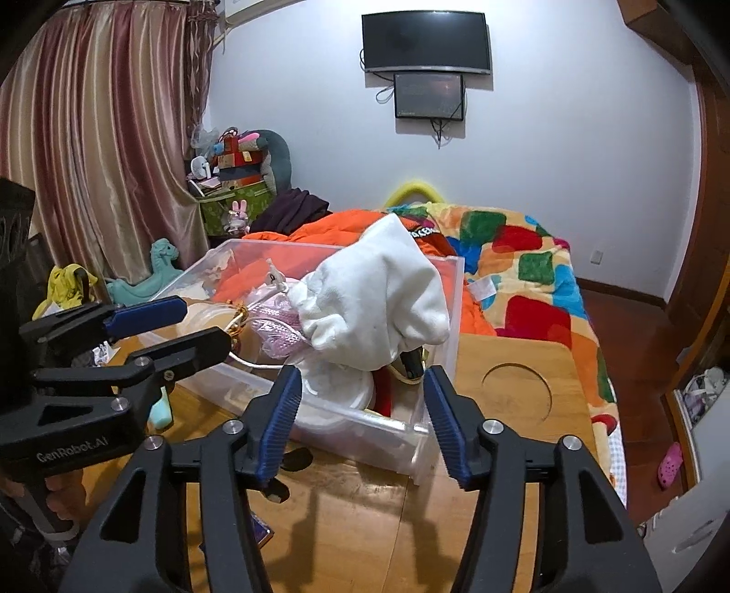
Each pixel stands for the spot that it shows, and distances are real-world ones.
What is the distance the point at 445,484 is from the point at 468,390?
0.276ft

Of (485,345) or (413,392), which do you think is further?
(485,345)

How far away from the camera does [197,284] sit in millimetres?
262

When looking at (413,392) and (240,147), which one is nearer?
(413,392)

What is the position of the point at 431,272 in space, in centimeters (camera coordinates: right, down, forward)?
(4.6, -2.0, 17.4)

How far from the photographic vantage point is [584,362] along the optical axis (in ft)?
1.285

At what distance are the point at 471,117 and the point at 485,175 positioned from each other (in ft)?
1.198

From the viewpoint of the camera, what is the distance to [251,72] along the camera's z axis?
4.679 ft

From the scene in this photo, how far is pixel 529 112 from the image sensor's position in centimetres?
111.9

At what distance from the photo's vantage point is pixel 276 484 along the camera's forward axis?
156 mm

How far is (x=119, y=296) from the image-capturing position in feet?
4.049

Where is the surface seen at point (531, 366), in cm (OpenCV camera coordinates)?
(16.2, 6.0, 22.5)

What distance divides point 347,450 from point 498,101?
5.844 ft

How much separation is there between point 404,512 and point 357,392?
0.283ft

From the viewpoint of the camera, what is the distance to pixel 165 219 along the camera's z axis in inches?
59.79

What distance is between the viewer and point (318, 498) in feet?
0.487

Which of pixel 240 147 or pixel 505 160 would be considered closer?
pixel 505 160

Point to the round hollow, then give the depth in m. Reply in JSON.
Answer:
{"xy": [515, 394], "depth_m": 0.205}
